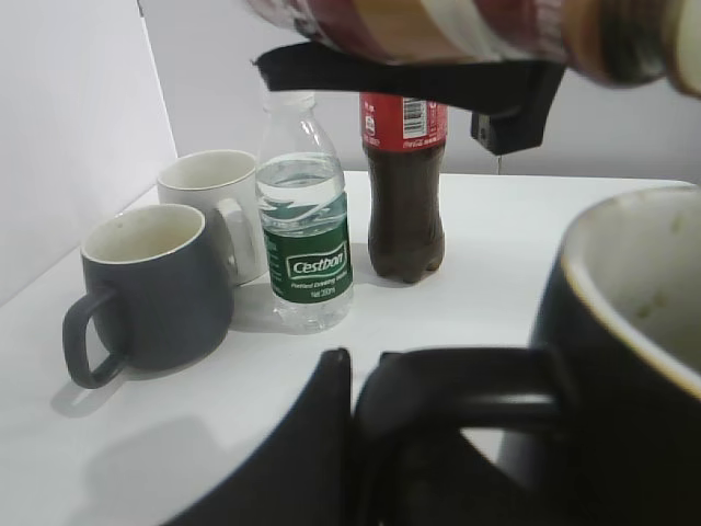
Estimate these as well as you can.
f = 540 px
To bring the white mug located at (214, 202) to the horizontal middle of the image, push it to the right.
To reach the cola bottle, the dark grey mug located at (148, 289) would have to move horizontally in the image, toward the right.
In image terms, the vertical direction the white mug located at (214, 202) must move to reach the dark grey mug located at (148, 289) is down.
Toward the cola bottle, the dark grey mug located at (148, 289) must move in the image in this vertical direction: up.
